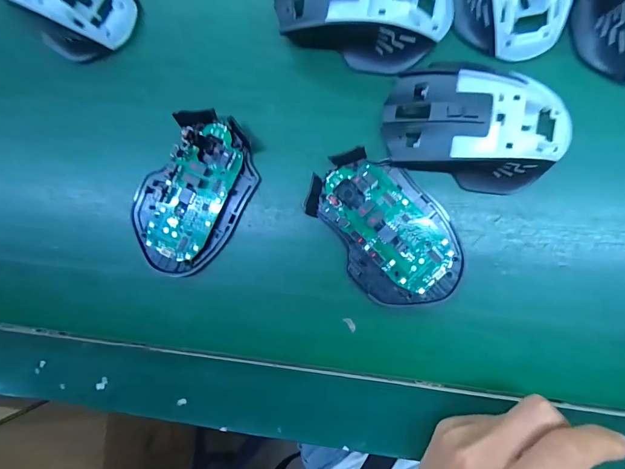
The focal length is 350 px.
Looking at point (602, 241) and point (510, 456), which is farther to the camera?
point (602, 241)

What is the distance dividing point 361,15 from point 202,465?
2.517 ft

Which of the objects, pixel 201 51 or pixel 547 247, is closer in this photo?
pixel 547 247

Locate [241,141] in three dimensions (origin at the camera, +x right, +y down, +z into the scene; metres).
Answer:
(-0.049, -0.066, 0.257)

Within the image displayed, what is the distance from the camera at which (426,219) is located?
0.231 m

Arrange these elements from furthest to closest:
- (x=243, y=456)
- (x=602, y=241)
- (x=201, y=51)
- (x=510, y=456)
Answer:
1. (x=243, y=456)
2. (x=201, y=51)
3. (x=602, y=241)
4. (x=510, y=456)

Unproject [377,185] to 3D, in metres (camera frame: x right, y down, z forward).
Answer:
(0.044, -0.032, 0.233)

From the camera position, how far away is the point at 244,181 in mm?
256

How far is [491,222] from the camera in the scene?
229mm

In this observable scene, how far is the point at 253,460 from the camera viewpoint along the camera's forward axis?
762mm

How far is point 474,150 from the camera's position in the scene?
201 mm

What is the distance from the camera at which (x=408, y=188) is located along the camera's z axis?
233 millimetres

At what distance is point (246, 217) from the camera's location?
25.8 cm

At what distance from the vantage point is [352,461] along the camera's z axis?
1.244ft

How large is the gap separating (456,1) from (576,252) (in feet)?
0.601

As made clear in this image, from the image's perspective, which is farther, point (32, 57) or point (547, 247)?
point (32, 57)

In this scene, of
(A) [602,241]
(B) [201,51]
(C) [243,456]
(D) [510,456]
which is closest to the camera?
(D) [510,456]

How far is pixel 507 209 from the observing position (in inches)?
8.95

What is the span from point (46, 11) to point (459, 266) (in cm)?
32.5

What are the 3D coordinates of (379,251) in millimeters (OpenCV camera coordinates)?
(45, 11, 233)

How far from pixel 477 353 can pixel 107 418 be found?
37.0cm

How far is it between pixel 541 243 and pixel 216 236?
0.222 m

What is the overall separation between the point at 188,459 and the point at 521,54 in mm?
649
